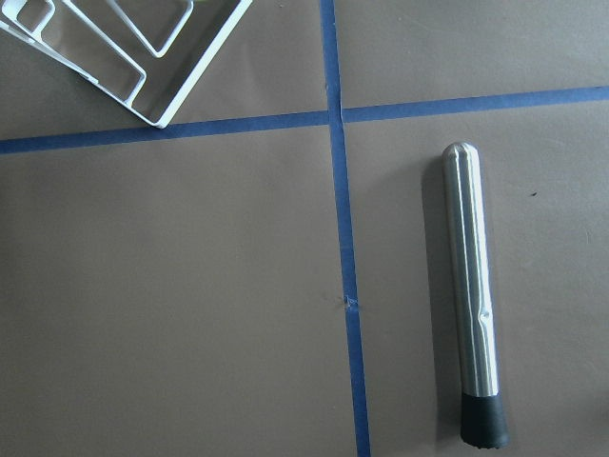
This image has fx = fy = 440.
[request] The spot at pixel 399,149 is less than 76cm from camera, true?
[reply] Yes.
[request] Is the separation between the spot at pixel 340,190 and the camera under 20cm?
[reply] No.
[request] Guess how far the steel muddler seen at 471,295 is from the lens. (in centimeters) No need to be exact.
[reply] Approximately 30cm.
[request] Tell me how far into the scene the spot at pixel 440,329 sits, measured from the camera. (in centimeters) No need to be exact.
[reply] Approximately 32cm.
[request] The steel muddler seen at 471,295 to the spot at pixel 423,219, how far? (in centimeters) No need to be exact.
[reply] Approximately 6cm.
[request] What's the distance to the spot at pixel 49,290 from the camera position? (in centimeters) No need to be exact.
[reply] Approximately 32cm.
